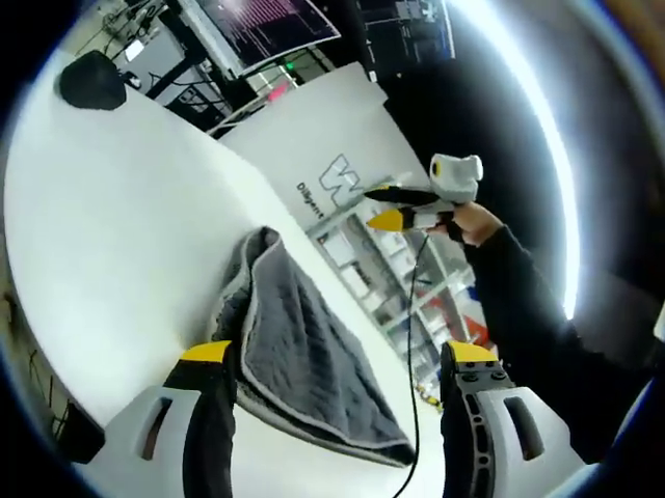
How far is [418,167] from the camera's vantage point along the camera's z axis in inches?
116.98

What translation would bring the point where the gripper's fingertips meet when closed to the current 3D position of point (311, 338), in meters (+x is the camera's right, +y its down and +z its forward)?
(-0.026, 0.053, 0.113)

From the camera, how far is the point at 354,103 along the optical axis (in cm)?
252.9

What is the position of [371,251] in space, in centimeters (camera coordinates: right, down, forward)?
(50.4, 4.7, 312.8)

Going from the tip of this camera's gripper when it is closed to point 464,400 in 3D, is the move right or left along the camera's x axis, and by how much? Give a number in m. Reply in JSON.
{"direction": "right", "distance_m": 0.049}

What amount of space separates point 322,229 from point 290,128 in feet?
4.652

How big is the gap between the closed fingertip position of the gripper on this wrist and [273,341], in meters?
0.074

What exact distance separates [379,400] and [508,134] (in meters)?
2.561

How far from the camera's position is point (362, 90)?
2477 mm

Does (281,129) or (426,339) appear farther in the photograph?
(426,339)

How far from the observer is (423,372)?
3.292 m

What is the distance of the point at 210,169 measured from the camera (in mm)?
323

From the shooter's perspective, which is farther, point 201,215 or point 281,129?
point 281,129

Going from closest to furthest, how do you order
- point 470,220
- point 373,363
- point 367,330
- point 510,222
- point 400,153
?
point 470,220 < point 373,363 < point 367,330 < point 510,222 < point 400,153

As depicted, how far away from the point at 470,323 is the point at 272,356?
199.46 inches

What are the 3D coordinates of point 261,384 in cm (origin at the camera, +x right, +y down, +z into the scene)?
(-4.8, 8.8, 11.7)

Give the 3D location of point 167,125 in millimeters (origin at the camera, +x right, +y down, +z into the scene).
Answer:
(-252, -185, 217)

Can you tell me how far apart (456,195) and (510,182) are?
2.528m

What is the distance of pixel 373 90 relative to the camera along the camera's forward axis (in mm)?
2501

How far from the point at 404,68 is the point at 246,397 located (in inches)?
27.96

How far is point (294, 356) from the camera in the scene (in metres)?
0.185

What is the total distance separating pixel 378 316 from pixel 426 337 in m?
1.245

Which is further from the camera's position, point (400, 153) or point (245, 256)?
point (400, 153)

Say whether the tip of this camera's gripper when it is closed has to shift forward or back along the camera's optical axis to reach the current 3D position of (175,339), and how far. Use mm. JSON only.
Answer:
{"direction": "back", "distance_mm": 36}

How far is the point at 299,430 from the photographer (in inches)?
4.66

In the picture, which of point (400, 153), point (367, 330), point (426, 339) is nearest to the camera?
point (367, 330)

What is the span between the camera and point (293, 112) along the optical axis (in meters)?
2.412
